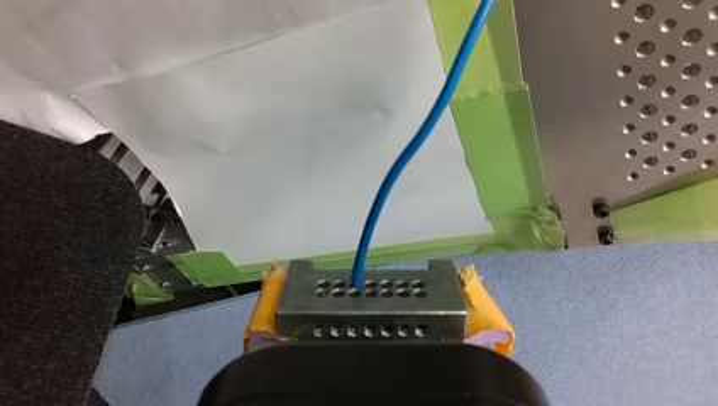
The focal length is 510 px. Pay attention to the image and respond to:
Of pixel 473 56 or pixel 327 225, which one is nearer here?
pixel 473 56

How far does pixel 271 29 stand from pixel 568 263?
299mm

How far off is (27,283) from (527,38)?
1.114 feet

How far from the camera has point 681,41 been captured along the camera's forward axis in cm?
25.0

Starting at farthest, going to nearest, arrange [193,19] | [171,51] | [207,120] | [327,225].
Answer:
1. [327,225]
2. [207,120]
3. [171,51]
4. [193,19]

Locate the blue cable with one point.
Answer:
(398, 170)

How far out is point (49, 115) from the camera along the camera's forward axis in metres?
0.38

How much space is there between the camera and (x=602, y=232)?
35.8 cm

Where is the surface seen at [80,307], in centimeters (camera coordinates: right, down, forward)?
(-18.8, 6.0, 34.3)

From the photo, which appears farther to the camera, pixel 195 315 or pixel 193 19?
pixel 195 315

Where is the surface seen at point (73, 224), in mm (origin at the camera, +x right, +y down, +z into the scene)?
(-208, 5, 371)

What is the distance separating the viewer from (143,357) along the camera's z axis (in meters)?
0.54

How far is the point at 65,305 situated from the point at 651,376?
515mm

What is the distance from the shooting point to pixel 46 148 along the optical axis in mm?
388

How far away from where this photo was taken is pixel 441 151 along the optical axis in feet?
1.08

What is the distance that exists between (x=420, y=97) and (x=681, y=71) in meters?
0.13

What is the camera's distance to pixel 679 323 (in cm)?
45.4

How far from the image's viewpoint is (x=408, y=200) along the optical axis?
37.1 centimetres
